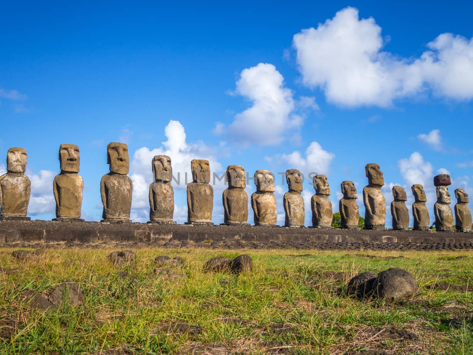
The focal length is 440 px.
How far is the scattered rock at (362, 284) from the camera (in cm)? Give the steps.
Edges: (347, 294), (378, 275)
Physical span ≈ 40.7 cm
Apparent span = √((378 - 347)² + (294 - 275)²) = 36 px
Depth = focal length · physical span / apparent span = 440 · 40.7 / 36 = 497.4 cm
